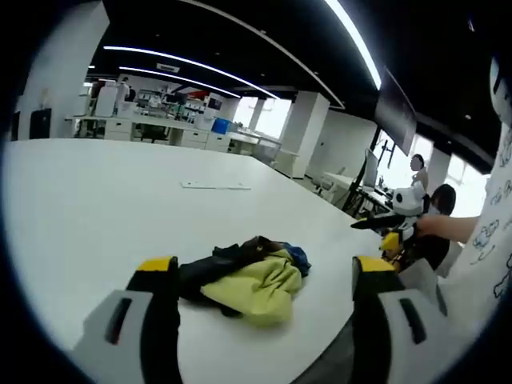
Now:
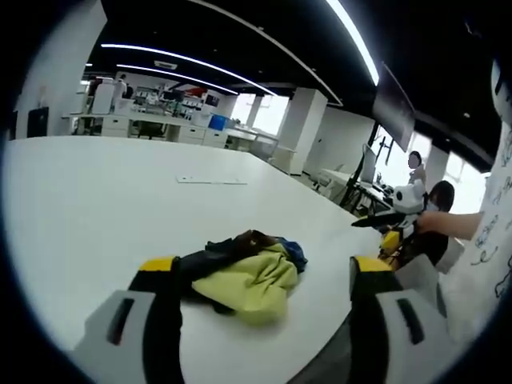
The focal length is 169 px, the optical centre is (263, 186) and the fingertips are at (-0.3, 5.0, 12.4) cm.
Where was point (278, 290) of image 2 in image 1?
[283, 294]
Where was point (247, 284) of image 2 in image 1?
[254, 288]
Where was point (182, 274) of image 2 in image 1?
[190, 278]
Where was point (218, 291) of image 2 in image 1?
[226, 295]
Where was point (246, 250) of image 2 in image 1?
[253, 256]
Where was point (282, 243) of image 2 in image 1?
[287, 249]
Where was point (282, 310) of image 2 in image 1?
[287, 313]
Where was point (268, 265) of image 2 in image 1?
[274, 270]
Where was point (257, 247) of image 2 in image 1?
[263, 253]
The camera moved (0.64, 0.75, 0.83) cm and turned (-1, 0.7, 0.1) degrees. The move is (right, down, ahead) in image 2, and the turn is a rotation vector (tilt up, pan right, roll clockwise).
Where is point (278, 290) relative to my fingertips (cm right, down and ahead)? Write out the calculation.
In image 1: (283, 294)
Lens distortion: too large to triangulate
Depth by eye ~ 21.9 cm
Right of the camera ~ 2.2 cm
Down from the camera ~ 15.8 cm
Offset = (right, down, depth) - fingertips = (2.2, 15.8, 21.9) - (-0.3, 5.0, 12.4) = (2.5, 10.8, 9.5) cm
Would closing now pinch that exact spot? no
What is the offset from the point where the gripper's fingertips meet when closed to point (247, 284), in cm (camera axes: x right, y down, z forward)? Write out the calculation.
In image 1: (254, 288)
Lens distortion: too large to triangulate
Depth by eye ~ 21.1 cm
Right of the camera ~ -2.3 cm
Down from the camera ~ 14.0 cm
Offset = (right, down, depth) - fingertips = (-2.3, 14.0, 21.1) - (-0.3, 5.0, 12.4) = (-2.0, 9.0, 8.7) cm
Would closing now pinch that exact spot? no
